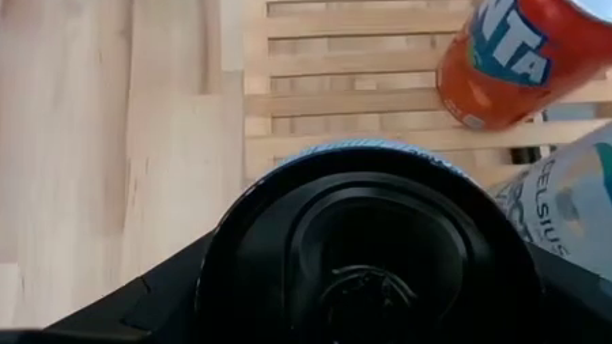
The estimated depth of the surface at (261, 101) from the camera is 27.4 centimeters.
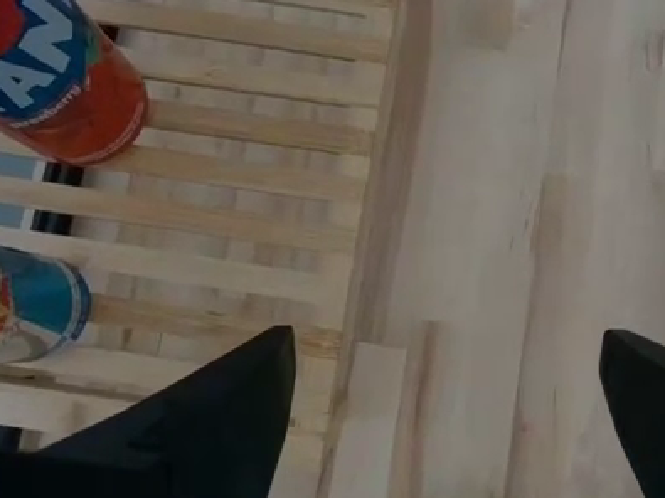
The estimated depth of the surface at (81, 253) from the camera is 30.0 centimeters.
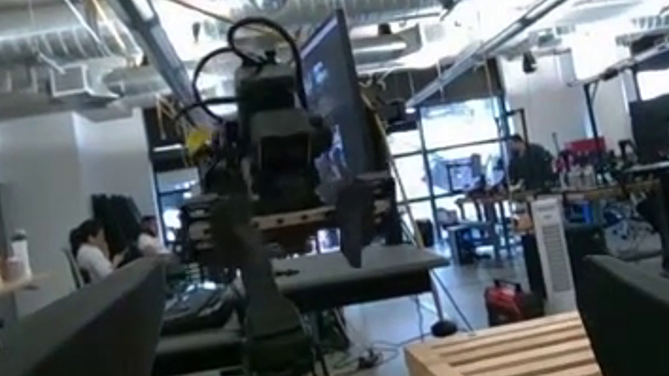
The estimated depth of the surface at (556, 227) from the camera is 379.5 centimeters.
